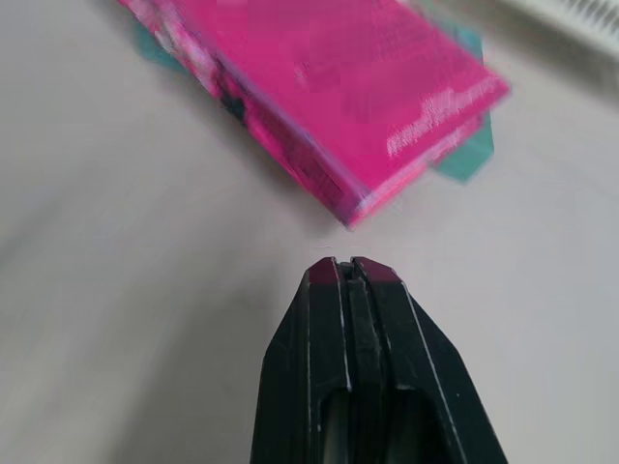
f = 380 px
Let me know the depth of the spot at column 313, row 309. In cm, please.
7
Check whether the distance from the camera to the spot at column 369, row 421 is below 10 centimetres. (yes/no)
Yes.
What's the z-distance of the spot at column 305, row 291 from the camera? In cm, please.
7
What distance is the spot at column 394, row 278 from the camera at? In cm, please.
8
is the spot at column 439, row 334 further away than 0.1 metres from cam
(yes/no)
No.
